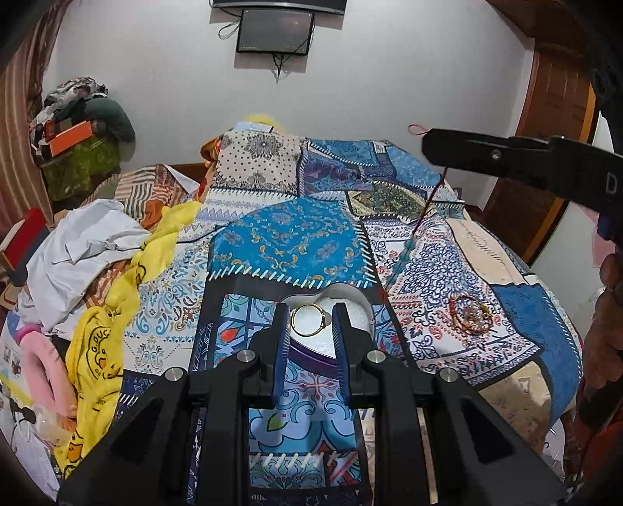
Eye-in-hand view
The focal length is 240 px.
**Question:** farther from camera: the surface at (241, 201) or the surface at (368, 81)?
**Answer:** surface at (368, 81)

**Question:** what depth is the surface at (442, 309) at
I need it in inches. Leave out the unit.
**Answer:** 9.1

**Question:** Which is farther from the spot the photo was taken from, the surface at (227, 86) or the surface at (280, 125)?
**Answer:** surface at (280, 125)

**Question:** I want to know how far the surface at (188, 66) is from the camera. I need it in inches. Leave out the unit.
**Answer:** 37.3

**Question:** How far is the surface at (217, 77) from me, looking through this camera? I need it in inches. Leave out the unit.
**Answer:** 41.2

